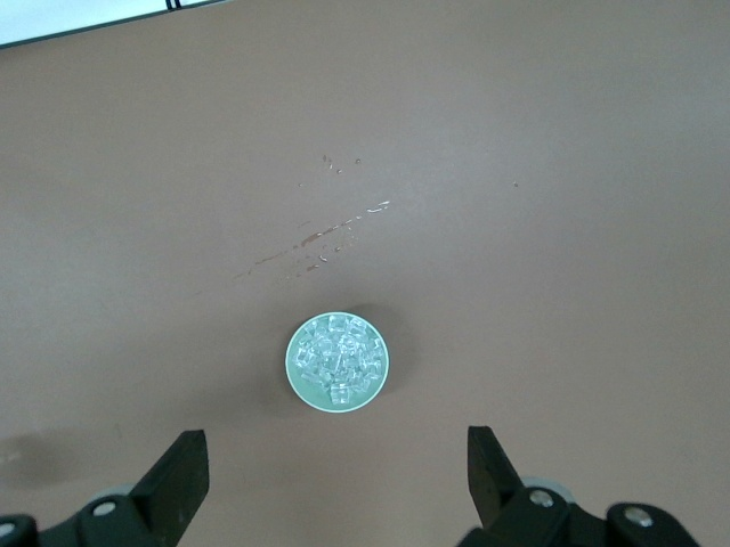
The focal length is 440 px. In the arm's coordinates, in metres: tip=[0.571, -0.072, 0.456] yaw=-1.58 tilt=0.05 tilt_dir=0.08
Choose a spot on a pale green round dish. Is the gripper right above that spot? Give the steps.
Pale green round dish: at (317, 396)
Where the gripper would land: (358, 296)
Error right in the image ≈ -0.056 m
Error up in the image ≈ -0.129 m
Image right, in the arm's axes = (cos(yaw), sin(yaw)) = (cos(-1.58), sin(-1.58)) = (-0.009, -1.000)
Image up, in the arm's axes = (-sin(yaw), cos(yaw)) = (1.000, -0.009)
Move = error right · image right + error up · image up = -0.056 · (-0.009, -1.000) + (-0.129) · (1.000, -0.009) = (-0.128, 0.057) m
Target = tip + move = (0.571, -0.072) + (-0.128, 0.057) = (0.443, -0.015) m
Distance to move = √((-0.128)² + 0.057²) = 0.140 m
Lined up (within 0.02 m)? 0.140 ≥ 0.02, so no
